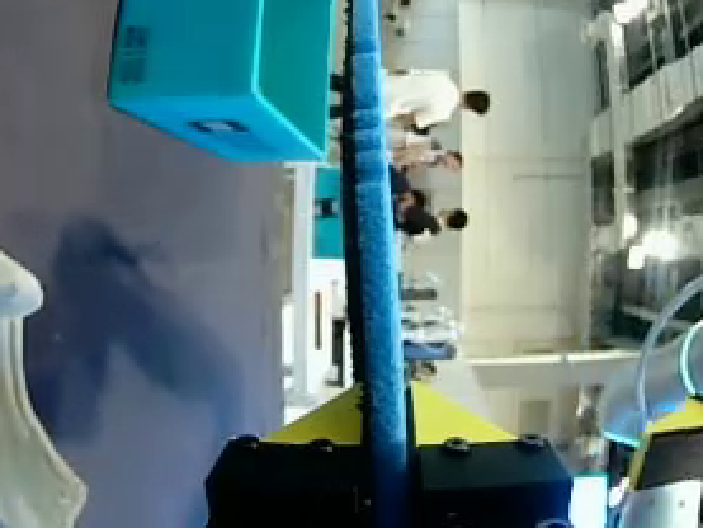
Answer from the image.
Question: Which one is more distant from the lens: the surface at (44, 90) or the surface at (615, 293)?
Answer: Depth comparison of the surface at (44, 90) and the surface at (615, 293): the farther is the surface at (615, 293).

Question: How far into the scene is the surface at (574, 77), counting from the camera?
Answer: Measured from the camera, the surface at (574, 77) is 6.76 meters away.

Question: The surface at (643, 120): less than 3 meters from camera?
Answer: no

